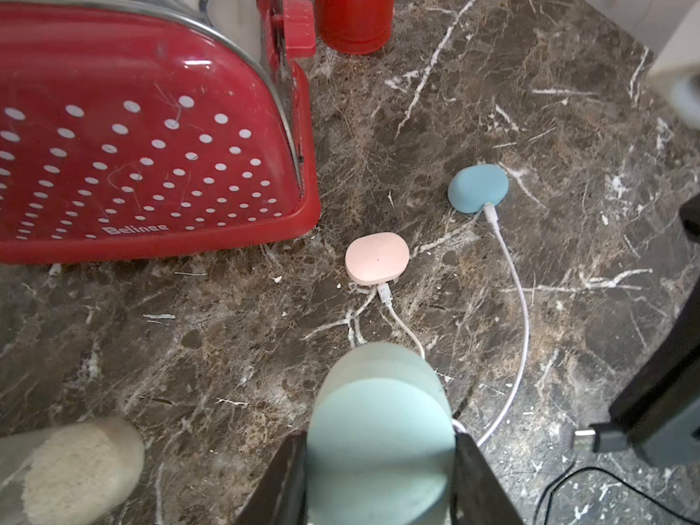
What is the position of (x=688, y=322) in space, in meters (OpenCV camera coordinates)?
(0.117, 0.019, 0.103)

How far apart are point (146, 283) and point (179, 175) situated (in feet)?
0.459

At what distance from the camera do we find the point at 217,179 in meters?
0.220

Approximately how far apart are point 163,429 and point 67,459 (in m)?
0.060

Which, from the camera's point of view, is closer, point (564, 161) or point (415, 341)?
point (415, 341)

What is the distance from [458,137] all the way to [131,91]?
30.7 centimetres

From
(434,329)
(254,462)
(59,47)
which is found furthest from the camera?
(434,329)

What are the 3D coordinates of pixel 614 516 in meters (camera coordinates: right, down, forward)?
(0.230, 0.206, 0.262)

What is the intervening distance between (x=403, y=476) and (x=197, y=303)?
26.7cm

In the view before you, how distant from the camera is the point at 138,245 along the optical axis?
28.1 cm

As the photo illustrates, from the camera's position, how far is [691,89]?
8.3cm

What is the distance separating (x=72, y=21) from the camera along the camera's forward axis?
5.54 inches

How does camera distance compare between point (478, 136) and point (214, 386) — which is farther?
point (478, 136)

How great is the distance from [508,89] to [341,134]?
0.697ft

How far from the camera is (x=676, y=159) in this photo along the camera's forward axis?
36.3 centimetres

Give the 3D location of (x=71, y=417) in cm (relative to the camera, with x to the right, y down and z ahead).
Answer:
(-21.9, 11.6, 27.5)

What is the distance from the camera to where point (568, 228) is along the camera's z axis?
1.098ft

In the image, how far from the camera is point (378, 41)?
38.0 cm

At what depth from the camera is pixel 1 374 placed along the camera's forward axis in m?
0.283

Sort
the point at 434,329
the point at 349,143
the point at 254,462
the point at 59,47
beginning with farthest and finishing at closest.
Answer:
the point at 349,143
the point at 434,329
the point at 254,462
the point at 59,47

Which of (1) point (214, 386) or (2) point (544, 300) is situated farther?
(2) point (544, 300)

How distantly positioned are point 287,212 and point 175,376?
0.160m

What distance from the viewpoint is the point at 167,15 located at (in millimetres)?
146
